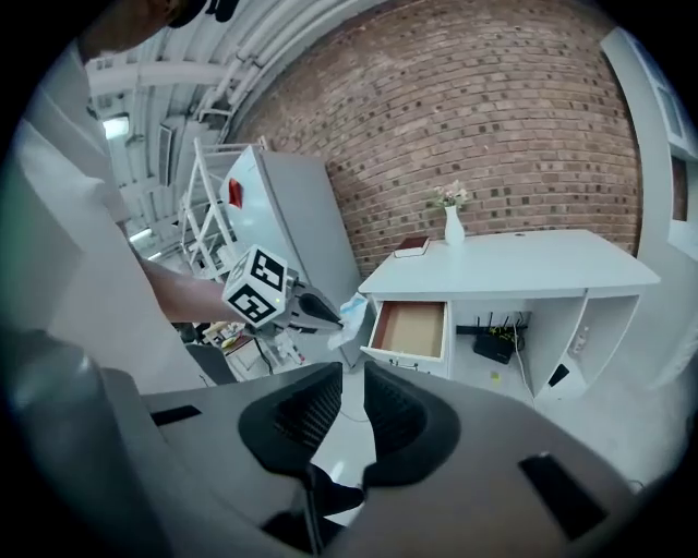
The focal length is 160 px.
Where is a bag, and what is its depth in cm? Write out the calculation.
Position in the image: (352, 317)
Edge pixels: (339, 346), (359, 294)
Apparent size = sqrt((359 - 339)**2 + (346 - 294)**2) = 56 px
Physical size ~ 10.5 cm
Depth = focal length * physical size / apparent size = 160 * 10.5 / 56 = 30.0 cm
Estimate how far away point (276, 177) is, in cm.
76.1
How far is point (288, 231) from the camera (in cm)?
83.6
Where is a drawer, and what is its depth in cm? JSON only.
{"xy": [412, 326], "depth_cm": 75.6}
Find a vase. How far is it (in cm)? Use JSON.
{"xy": [452, 223], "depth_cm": 79.9}
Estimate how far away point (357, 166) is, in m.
1.044
